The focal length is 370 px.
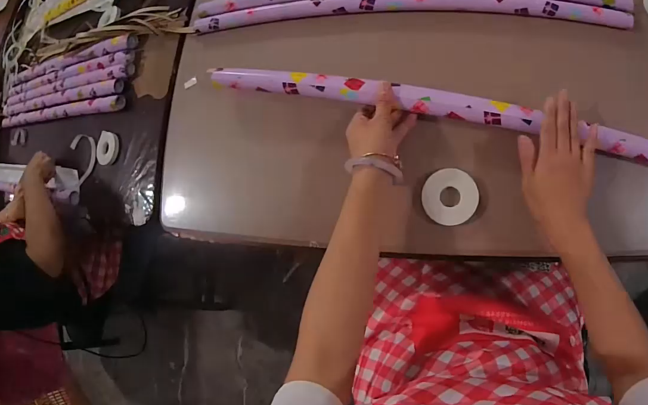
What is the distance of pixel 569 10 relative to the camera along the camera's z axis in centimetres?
37.0

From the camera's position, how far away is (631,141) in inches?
12.88

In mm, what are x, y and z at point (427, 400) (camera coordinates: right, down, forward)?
(80, 170, 269)

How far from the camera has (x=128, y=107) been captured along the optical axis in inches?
24.72

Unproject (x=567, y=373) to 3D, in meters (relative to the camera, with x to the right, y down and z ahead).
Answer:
(0.306, 0.232, 0.363)

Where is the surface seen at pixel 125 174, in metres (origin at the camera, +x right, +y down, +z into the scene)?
(-0.384, -0.049, 0.627)

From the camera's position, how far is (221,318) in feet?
4.75

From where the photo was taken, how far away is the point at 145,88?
61.6cm

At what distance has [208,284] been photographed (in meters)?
1.33

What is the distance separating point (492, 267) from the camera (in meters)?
0.51

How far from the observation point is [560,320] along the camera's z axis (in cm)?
43.5

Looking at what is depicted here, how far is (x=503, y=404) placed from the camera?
234mm
